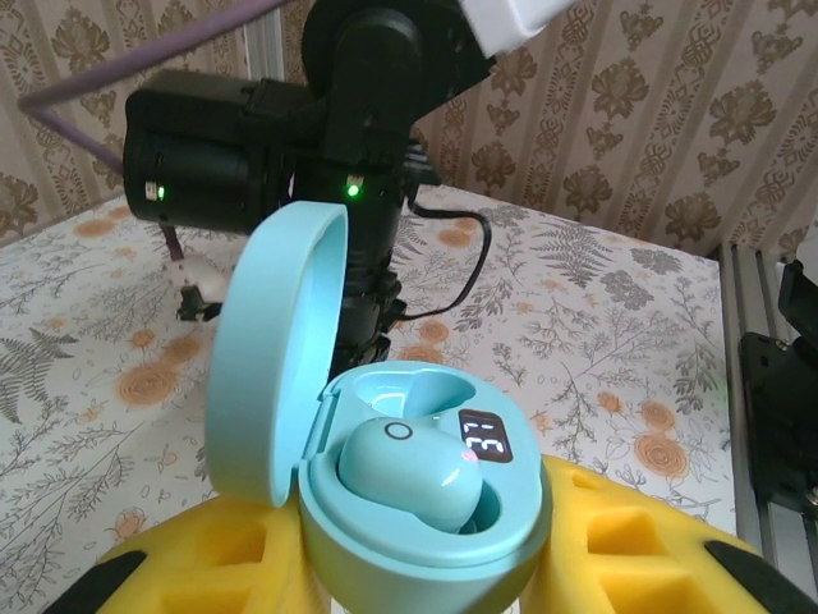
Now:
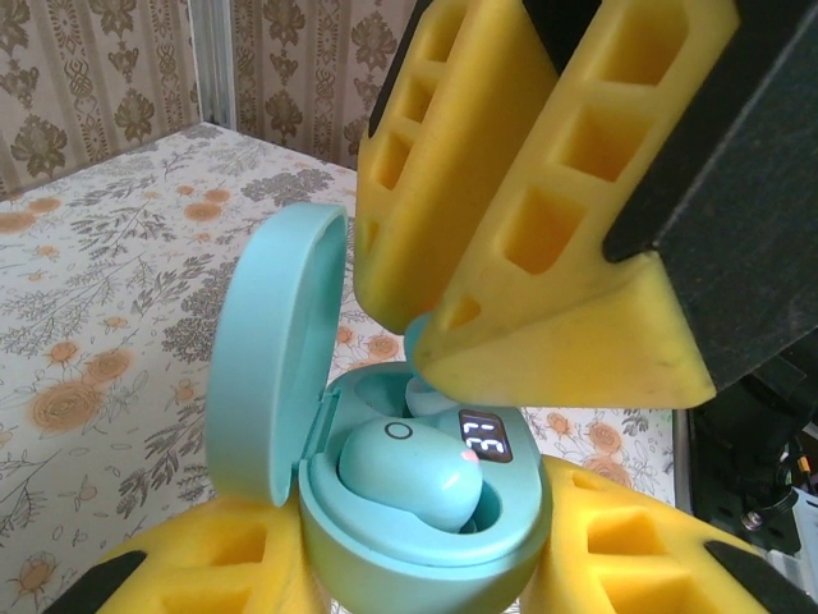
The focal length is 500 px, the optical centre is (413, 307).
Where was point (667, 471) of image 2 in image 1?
[724, 448]
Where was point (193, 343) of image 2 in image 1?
hidden
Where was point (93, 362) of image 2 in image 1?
[169, 347]
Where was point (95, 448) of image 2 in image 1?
[173, 420]
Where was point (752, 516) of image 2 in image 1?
[816, 491]
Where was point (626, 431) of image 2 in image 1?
[680, 410]
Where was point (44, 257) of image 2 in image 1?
[123, 257]
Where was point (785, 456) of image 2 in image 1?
out of view
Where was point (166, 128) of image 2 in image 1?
hidden
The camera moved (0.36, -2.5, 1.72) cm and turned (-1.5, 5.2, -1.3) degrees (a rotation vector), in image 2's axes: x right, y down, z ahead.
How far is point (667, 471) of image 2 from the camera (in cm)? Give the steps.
In image 1: (724, 448)
Lens distortion: small
With the camera's turn undone = (724, 448) rotated by (1.5, -5.2, 1.3) degrees = (660, 434)
Parallax in y = 434 - 471 = -37 px
Pixels from centre = 434 - 307 = 127 px
Depth = (focal length × move down - pixels from centre × move ahead) / parallax = (500 × (-2.5) - 127 × 1.72) / (-37) = (-1250 - 218.44) / (-37) = -1468.44 / (-37) = 39.7 cm
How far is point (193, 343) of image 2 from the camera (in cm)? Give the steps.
In image 1: hidden, so can't triangulate
Depth by eye ≈ 41.7 cm
